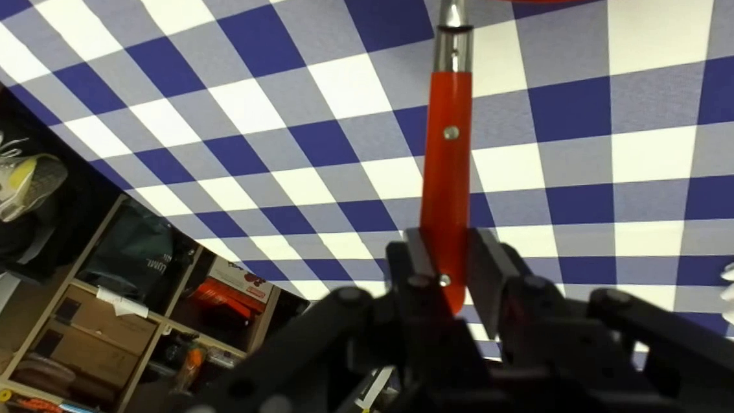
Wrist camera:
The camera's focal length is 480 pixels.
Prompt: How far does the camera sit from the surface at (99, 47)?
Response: Estimated at 32.1 centimetres.

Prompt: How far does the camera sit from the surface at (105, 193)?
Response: Estimated at 165.0 centimetres.

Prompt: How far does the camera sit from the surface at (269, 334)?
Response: Estimated at 206.6 centimetres.

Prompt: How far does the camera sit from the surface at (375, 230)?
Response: Estimated at 42.6 centimetres.

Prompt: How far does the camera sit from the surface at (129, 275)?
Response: Estimated at 182.2 centimetres.

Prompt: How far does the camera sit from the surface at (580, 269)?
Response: Estimated at 40.2 centimetres.

